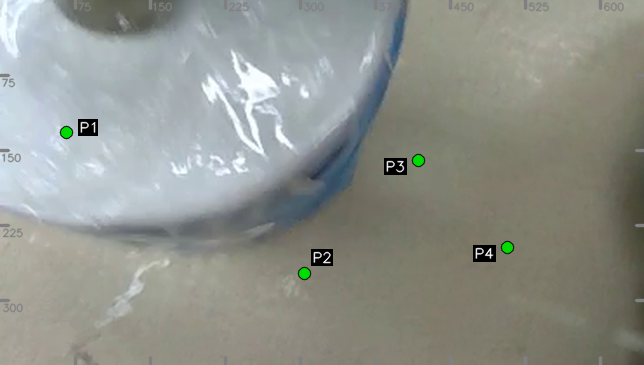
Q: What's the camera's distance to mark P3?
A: 24.9 centimeters
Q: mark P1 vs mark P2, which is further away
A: mark P2
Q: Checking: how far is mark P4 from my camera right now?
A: 24.9 centimeters
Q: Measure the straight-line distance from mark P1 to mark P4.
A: 15.8 centimeters
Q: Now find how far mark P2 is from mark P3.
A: 5.2 centimeters
